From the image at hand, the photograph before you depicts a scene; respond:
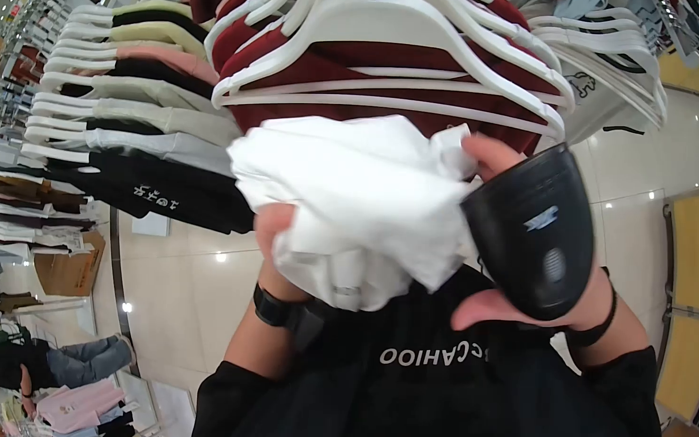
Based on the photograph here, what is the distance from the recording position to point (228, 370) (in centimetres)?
31.9

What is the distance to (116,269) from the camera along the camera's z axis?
1599 mm

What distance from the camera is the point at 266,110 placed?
1.138ft

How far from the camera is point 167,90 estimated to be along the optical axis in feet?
1.060

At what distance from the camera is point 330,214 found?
19.2 cm

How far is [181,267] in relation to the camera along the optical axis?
151.0 centimetres

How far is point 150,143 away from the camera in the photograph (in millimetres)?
287

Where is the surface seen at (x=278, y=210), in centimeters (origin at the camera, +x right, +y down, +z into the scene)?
(-5.4, -0.6, 21.6)

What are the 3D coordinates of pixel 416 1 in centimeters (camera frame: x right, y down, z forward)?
(3.8, -11.5, 12.0)

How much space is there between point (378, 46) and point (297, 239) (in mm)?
167

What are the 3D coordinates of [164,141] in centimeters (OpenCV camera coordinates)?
(-23.0, -9.6, 30.2)

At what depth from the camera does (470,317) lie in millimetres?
167

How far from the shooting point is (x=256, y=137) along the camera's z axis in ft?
0.682
